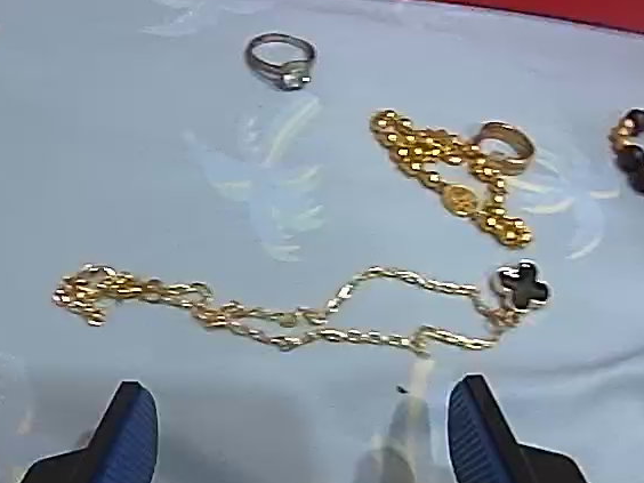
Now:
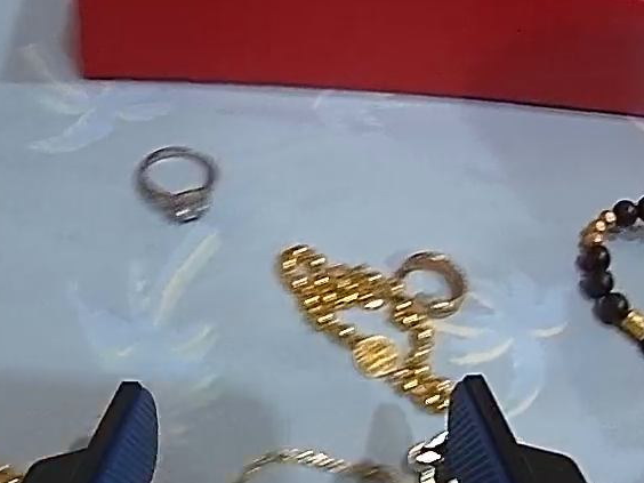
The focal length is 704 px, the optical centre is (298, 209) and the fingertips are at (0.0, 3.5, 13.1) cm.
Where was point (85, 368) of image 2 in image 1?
[204, 196]
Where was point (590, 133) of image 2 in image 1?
[634, 49]
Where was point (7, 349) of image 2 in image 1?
[132, 182]
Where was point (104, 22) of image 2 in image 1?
out of view
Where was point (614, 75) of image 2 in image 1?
out of view
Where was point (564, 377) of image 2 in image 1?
[620, 231]
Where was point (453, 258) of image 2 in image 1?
[521, 129]
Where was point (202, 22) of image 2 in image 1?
out of view
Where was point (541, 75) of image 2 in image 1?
out of view
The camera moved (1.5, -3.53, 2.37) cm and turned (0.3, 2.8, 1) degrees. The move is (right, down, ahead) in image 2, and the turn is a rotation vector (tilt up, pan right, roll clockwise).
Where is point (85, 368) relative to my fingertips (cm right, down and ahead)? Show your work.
In image 1: (204, 196)
Lens distortion: significant, but it mostly cancels in the depth
Without the rotation = (204, 196) rotated by (-0.3, -2.8, -1) degrees = (169, 202)
Parallax in y = 202 - 368 = -166 px
Pixels from centre = 202 - 209 = -7 px
Depth = (focal length × move down - pixels from centre × move ahead) / parallax = (704 × (-3.53) - (-7) × 2.37) / (-166) = (-2485.12 - (-16.59)) / (-166) = -2468.53 / (-166) = 14.9 cm
Right of the camera ≈ -4.8 cm
Down from the camera ≈ 3.5 cm
Offset = (right, down, depth) - fingertips = (-4.8, 3.5, 14.9) - (0.0, 3.5, 13.1) = (-4.8, 0.0, 1.8) cm
Is that point where the fingertips would close? no
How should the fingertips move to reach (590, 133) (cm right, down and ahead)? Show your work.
In image 1: (634, 49)
Lens distortion: too large to triangulate
Depth by eye ≈ 22.2 cm
Right of the camera ≈ 9.9 cm
Down from the camera ≈ -2.6 cm
Offset = (right, down, depth) - fingertips = (9.9, -2.6, 22.2) - (0.0, 3.5, 13.1) = (9.9, -6.1, 9.1) cm
Is that point where the fingertips would close? no
